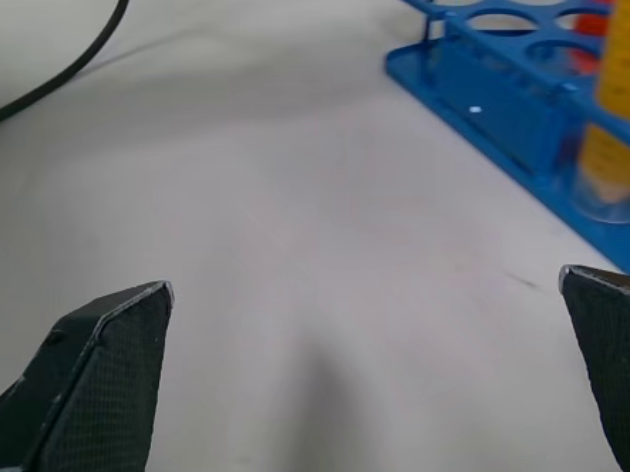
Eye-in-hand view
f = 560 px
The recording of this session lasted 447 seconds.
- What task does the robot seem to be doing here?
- Probably handling lab tubes
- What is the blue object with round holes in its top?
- A test tube rack
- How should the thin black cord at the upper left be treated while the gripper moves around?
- Keep the gripper clear of it so it doesn't get snagged or pulled.
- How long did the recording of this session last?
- 447 seconds
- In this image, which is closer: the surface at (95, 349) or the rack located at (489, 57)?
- the surface at (95, 349)
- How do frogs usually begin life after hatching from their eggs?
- They begin as tadpoles that swim in water.
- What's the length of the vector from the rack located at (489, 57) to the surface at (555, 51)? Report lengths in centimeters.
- 2.5 cm
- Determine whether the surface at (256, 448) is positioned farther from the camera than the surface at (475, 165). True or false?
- false
